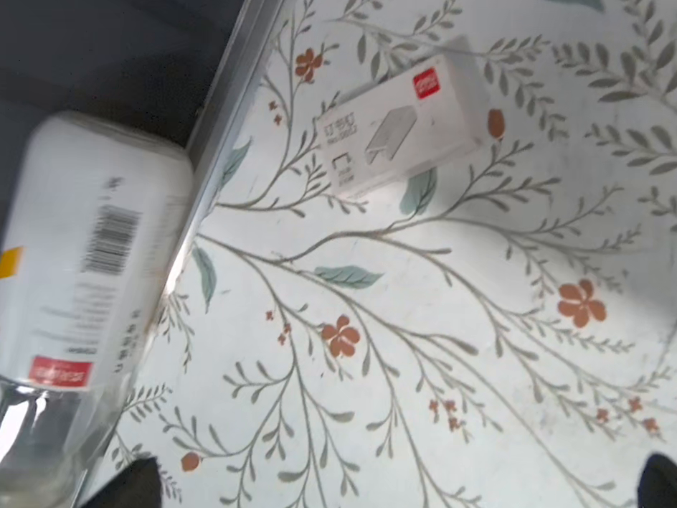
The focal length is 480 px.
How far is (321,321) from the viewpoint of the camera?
199 mm

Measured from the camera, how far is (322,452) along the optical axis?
199mm

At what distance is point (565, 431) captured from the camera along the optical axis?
15.3 centimetres

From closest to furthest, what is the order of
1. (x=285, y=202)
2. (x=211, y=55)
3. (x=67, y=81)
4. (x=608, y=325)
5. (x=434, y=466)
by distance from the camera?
(x=608, y=325) → (x=434, y=466) → (x=285, y=202) → (x=67, y=81) → (x=211, y=55)

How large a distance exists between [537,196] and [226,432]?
159 millimetres

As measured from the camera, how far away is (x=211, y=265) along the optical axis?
0.228 meters

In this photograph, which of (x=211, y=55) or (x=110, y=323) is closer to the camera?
(x=110, y=323)

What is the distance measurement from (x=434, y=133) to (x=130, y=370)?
0.600ft

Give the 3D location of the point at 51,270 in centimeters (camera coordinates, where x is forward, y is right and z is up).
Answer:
(21.0, -11.3, -0.5)

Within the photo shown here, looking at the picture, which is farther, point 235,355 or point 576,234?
point 235,355

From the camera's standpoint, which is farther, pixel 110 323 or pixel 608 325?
pixel 110 323

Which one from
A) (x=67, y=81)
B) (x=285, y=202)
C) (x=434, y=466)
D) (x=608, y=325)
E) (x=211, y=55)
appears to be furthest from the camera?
(x=211, y=55)

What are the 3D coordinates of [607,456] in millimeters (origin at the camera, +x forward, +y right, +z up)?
(147, 85, -59)

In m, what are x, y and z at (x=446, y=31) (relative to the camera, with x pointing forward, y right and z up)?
(0.172, 0.041, 0.078)

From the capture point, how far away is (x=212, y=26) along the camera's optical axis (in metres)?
0.274

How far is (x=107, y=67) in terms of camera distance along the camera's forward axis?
243 millimetres

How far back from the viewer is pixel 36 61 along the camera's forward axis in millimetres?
219

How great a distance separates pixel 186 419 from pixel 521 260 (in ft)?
0.538

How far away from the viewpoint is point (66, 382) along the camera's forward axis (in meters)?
0.228

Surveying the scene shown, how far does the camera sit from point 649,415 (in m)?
0.141

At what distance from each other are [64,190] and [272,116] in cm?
8.6

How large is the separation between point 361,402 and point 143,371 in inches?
4.57
